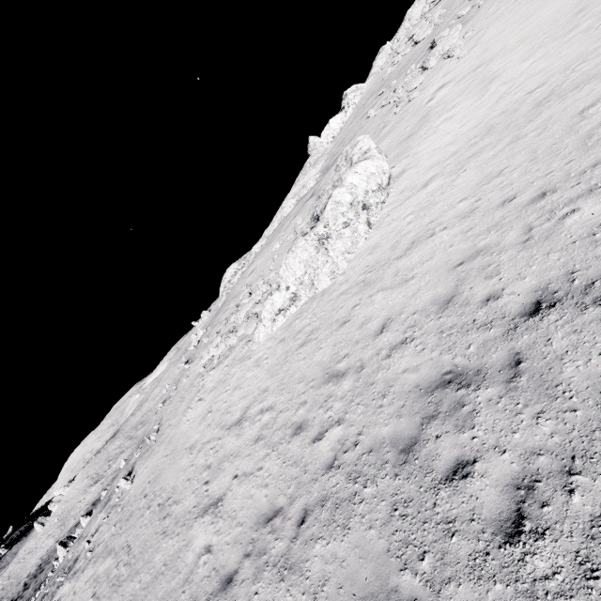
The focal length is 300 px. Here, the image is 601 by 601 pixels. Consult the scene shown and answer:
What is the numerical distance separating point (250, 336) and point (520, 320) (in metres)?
13.9

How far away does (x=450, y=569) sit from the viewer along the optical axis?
436 centimetres

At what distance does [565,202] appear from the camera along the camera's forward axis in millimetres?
7613

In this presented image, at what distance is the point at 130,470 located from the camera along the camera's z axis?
65.3 feet

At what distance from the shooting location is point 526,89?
42.8ft

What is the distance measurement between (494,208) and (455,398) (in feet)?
22.0

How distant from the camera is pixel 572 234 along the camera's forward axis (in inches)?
269

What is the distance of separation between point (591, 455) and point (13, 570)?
349 feet

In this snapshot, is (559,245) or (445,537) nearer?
(445,537)

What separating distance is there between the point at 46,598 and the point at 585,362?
29649 millimetres

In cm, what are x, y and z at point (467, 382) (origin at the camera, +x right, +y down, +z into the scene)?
(346, 171, 625)

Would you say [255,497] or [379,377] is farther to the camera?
[255,497]

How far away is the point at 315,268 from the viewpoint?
49.3 feet

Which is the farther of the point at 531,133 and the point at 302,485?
the point at 531,133

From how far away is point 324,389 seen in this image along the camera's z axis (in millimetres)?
9836

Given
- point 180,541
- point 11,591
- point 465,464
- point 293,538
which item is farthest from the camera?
point 11,591

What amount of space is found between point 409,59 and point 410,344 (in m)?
32.5

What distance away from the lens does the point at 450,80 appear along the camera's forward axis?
19.1 metres

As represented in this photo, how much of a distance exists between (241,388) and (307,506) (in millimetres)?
8115

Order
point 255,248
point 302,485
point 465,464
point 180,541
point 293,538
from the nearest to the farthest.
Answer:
point 465,464, point 293,538, point 302,485, point 180,541, point 255,248

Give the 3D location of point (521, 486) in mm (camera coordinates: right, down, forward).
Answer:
(3223, 2716, 4379)

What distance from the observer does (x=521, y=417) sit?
5.01 metres

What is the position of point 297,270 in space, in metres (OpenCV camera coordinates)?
(-0.17, -1.51, 15.35)
